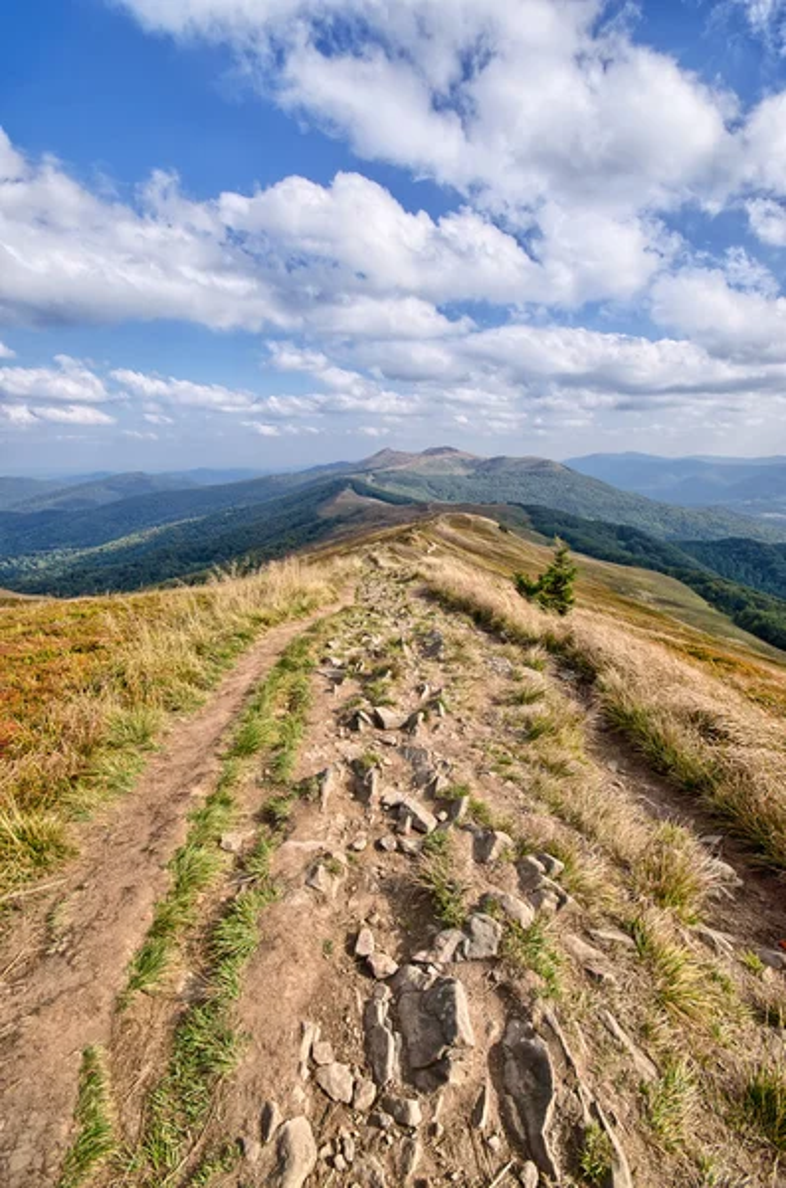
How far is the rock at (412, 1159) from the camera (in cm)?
294.7
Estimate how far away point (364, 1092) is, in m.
3.260
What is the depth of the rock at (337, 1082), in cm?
331.1
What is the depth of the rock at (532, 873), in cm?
498.0
